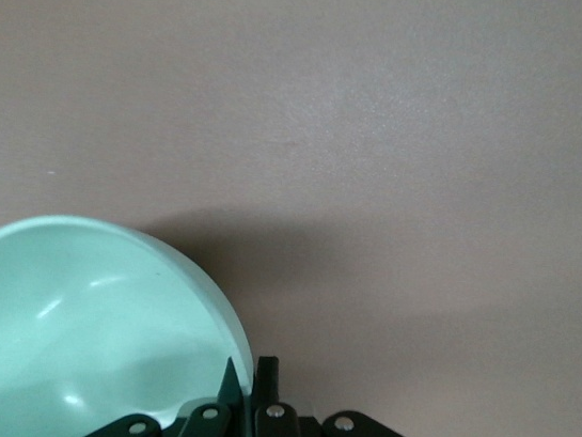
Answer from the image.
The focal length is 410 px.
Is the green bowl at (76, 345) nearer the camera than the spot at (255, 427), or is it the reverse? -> spot at (255, 427)
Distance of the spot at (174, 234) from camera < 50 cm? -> Yep.
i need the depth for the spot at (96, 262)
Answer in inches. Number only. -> 6.5
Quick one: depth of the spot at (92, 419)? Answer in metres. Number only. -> 0.177
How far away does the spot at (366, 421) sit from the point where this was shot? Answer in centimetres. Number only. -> 10.9
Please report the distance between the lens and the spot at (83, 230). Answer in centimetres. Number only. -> 14.9
